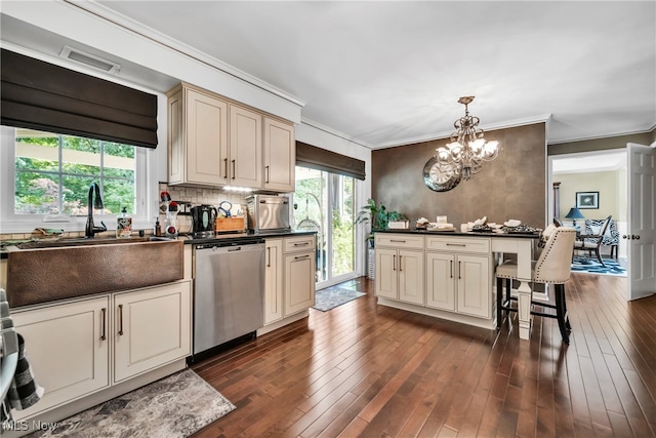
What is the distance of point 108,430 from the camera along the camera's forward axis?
1.55 meters

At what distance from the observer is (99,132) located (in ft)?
7.09

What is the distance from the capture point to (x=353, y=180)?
535 cm

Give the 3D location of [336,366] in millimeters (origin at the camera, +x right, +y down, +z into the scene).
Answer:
(67, 1137, 2201)

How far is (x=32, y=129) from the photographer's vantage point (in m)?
1.94

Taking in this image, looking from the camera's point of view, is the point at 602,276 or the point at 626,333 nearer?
the point at 626,333

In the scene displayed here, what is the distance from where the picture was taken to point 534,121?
3.91 metres

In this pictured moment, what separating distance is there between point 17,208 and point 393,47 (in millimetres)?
2988

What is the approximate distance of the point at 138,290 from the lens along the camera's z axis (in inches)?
74.4

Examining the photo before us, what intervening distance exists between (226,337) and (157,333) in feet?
1.89

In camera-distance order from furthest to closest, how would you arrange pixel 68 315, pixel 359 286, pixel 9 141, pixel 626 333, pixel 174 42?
pixel 359 286
pixel 626 333
pixel 174 42
pixel 9 141
pixel 68 315

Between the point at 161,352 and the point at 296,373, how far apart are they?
96cm

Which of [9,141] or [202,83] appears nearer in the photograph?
[9,141]

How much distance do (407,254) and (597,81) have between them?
2.60 metres

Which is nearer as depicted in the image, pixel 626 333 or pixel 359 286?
pixel 626 333

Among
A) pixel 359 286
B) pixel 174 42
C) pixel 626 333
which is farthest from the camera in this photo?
pixel 359 286

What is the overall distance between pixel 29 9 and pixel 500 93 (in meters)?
3.99

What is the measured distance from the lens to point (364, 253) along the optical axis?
5.41 metres

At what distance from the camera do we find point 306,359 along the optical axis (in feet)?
7.61

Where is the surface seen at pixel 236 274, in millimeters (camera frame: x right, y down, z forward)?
(-792, 478, 2467)

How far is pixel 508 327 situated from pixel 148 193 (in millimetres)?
3720

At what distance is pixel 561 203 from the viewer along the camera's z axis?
846cm

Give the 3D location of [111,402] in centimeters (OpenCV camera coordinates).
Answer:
(-135, 114, 178)
